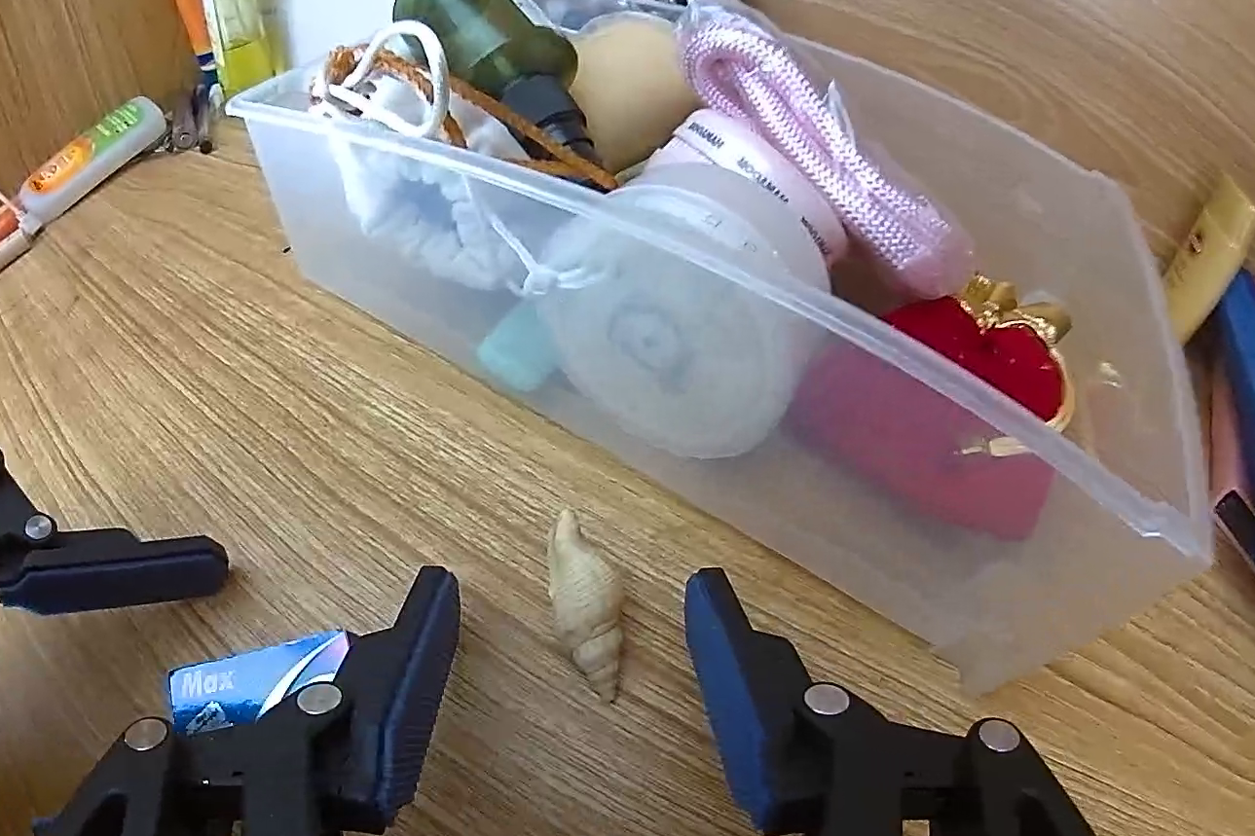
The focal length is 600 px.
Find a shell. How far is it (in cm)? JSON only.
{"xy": [585, 582], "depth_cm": 12.3}
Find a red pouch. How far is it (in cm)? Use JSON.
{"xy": [861, 411], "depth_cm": 8.8}
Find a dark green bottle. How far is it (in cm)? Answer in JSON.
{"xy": [515, 59], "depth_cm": 13.9}
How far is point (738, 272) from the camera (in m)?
0.086
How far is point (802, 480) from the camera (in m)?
0.112
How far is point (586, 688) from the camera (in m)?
0.121
